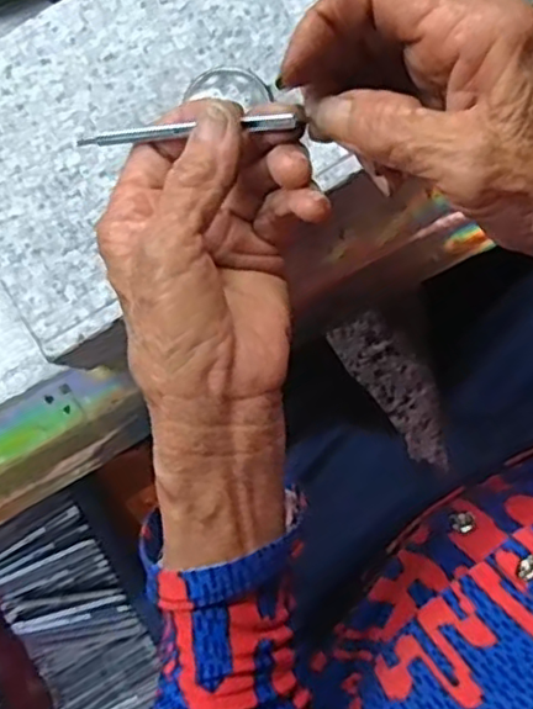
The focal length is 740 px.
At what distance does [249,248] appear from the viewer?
0.901 ft

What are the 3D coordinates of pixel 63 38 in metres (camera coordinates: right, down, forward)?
(-0.092, -0.144, 0.333)

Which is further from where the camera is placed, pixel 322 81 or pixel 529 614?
pixel 529 614

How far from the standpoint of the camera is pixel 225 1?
0.331 metres

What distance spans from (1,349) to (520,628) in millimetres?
290

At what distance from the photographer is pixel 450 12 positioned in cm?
20.5

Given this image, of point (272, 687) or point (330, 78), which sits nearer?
point (330, 78)

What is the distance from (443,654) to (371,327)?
0.662m

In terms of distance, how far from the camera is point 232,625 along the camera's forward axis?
0.882ft

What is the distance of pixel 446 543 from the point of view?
36.8 centimetres

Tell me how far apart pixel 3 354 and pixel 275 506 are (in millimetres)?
206

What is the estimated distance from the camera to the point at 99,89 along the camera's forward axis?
331mm

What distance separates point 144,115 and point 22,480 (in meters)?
0.223

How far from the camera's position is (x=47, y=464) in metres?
0.432

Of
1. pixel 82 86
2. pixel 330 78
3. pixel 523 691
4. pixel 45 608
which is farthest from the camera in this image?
pixel 45 608

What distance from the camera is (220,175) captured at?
24.5cm

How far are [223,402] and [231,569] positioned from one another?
0.060 metres

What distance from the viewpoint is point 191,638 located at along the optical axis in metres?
0.267

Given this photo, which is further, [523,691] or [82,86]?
[82,86]

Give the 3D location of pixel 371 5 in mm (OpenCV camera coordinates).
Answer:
(31, -104, 214)

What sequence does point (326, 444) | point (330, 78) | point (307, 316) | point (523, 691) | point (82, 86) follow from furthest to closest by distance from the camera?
point (307, 316) → point (326, 444) → point (82, 86) → point (523, 691) → point (330, 78)

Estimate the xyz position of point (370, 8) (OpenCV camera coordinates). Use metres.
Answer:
(0.031, -0.104, 0.214)

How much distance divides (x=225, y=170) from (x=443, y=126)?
2.91 inches
